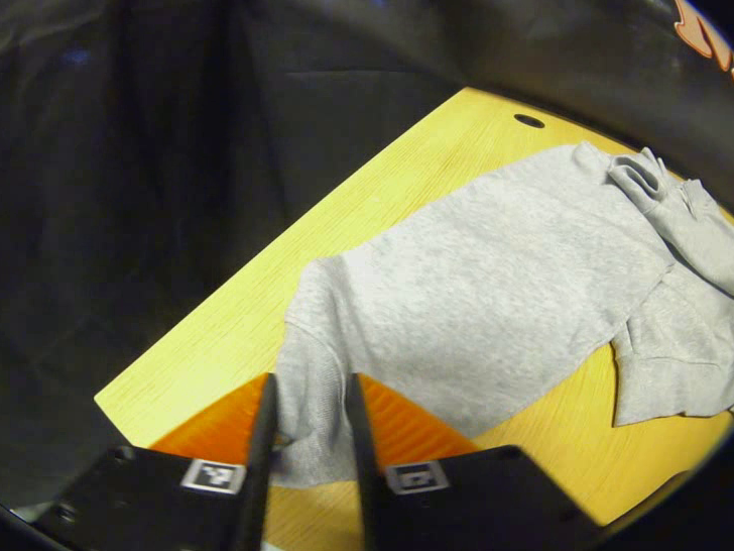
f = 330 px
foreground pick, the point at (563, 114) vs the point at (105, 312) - the point at (105, 312)
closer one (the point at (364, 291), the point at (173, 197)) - the point at (364, 291)
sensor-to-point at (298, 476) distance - 9.9 centimeters
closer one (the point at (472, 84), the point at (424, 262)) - the point at (424, 262)
